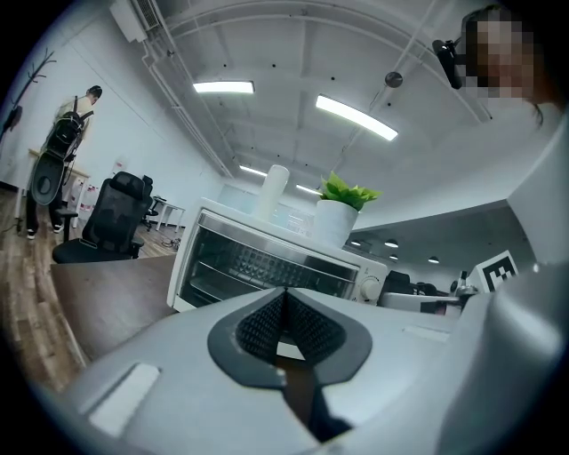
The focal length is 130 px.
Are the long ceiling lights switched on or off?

Switched on

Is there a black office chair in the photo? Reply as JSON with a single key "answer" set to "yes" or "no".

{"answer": "yes"}

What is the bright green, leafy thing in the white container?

It is a potted plant.

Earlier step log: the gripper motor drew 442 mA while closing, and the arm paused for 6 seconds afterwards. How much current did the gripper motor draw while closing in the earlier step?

The gripper motor drew 442 mA while closing.

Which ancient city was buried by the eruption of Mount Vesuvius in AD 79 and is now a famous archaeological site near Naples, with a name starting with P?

Pompeii

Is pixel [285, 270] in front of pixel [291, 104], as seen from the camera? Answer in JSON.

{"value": true}

